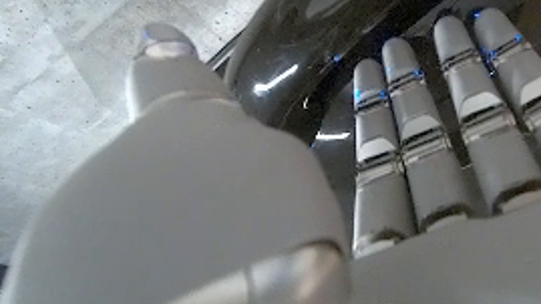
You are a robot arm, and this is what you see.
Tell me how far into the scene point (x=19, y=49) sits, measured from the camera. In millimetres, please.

Point (x=19, y=49) lies at roughly 1129 mm from the camera.

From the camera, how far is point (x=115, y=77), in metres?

The distance from the camera to point (x=115, y=77) is 1.270 m.

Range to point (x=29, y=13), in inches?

The range from the camera to point (x=29, y=13) is 42.1 in.

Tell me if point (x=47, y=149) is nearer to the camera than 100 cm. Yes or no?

no

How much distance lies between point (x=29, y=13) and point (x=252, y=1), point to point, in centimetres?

As the crow flies, point (x=29, y=13) to point (x=252, y=1) is 46.9 cm.

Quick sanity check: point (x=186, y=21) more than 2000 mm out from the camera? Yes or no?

no

